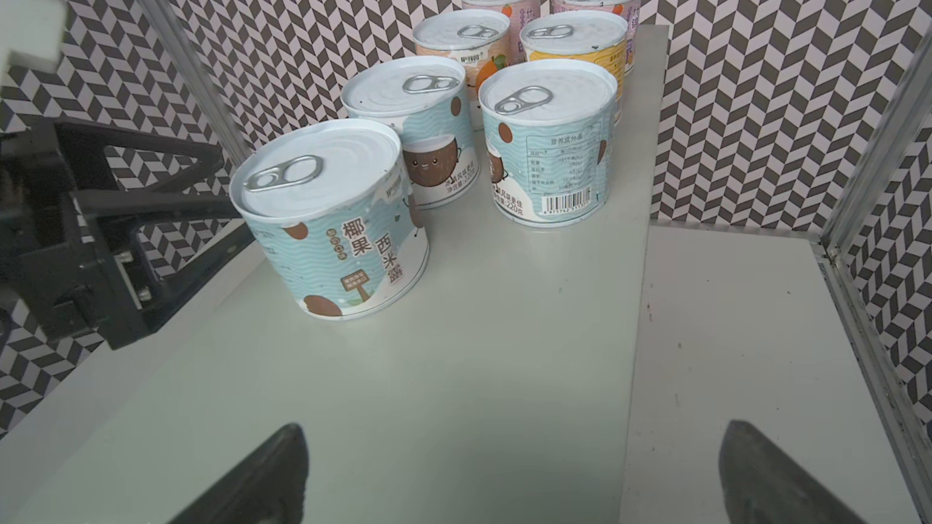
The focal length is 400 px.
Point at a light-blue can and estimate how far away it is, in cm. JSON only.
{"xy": [330, 214], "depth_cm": 16.5}
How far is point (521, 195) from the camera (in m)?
0.22
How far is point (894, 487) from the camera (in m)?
0.41
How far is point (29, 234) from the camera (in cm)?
16.7
